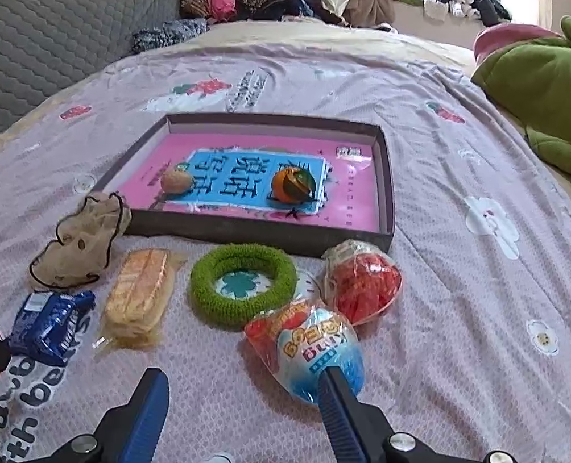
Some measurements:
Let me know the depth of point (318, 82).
Somewhere near 64.1 centimetres.
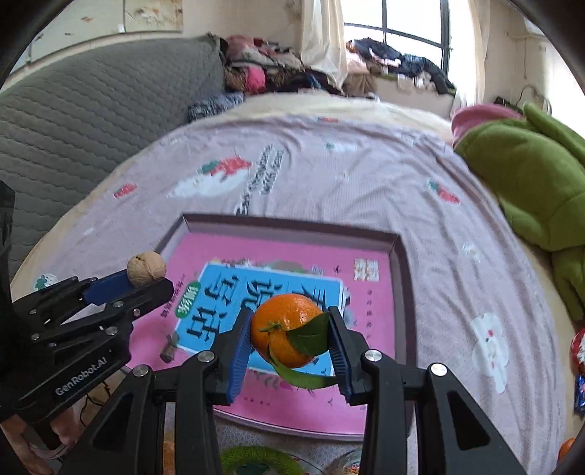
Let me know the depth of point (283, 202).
Somewhere near 34.5 centimetres.
